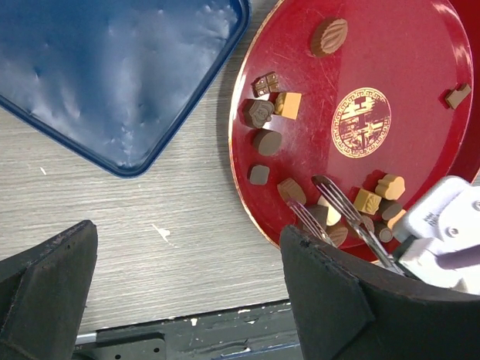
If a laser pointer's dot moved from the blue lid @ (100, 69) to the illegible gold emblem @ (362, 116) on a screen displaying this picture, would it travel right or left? Right
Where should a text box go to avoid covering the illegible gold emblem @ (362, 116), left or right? Left
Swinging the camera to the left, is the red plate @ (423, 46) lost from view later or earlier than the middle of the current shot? Earlier
